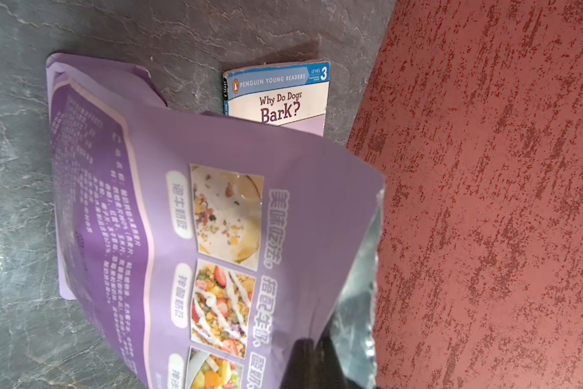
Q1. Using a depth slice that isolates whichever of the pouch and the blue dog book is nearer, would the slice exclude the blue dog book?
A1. yes

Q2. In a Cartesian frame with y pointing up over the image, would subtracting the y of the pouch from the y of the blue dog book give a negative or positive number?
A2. positive

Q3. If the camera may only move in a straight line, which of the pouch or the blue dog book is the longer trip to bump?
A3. the blue dog book

